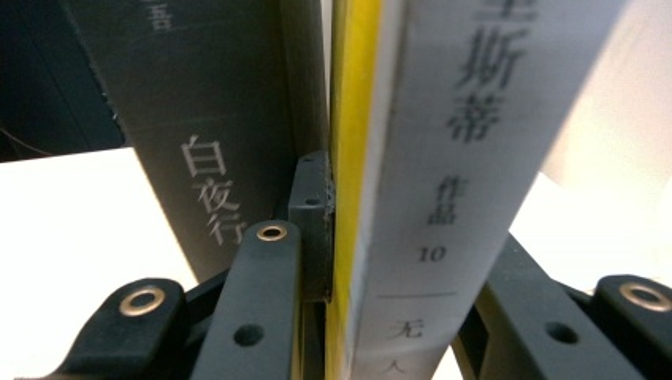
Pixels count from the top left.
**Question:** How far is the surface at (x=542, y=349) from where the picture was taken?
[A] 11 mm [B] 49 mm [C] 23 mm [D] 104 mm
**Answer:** [B] 49 mm

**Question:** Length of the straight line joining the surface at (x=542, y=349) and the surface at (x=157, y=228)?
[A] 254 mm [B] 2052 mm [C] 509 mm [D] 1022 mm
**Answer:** [A] 254 mm

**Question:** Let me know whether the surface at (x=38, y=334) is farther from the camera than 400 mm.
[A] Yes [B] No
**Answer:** [B] No

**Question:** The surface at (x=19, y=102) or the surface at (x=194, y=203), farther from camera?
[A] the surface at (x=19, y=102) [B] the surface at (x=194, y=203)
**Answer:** [A] the surface at (x=19, y=102)

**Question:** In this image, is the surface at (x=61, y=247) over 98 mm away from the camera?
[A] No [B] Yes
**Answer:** [B] Yes

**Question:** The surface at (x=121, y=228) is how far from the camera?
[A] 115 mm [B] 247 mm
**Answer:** [B] 247 mm

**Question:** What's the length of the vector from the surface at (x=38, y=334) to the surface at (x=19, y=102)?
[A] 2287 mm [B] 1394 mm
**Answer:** [B] 1394 mm

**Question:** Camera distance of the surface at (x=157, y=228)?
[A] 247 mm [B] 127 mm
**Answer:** [A] 247 mm

